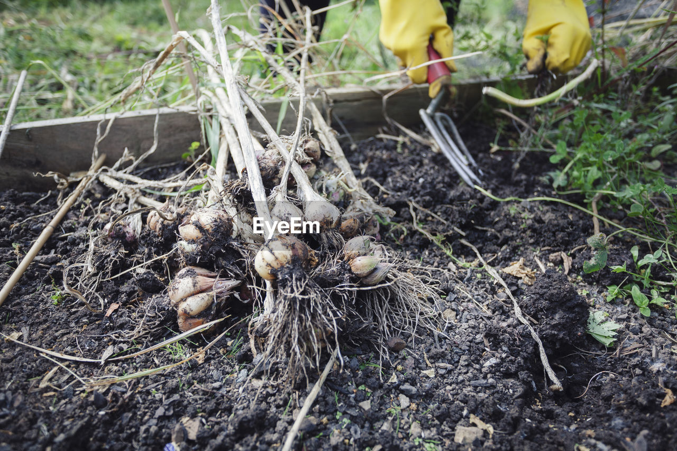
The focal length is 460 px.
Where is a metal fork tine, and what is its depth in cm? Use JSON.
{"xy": [449, 149], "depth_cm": 67.4}
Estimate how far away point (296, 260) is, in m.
0.409
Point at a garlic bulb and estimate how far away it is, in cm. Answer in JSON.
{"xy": [197, 284], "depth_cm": 43.9}
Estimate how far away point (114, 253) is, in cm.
50.1
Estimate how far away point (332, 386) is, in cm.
41.3
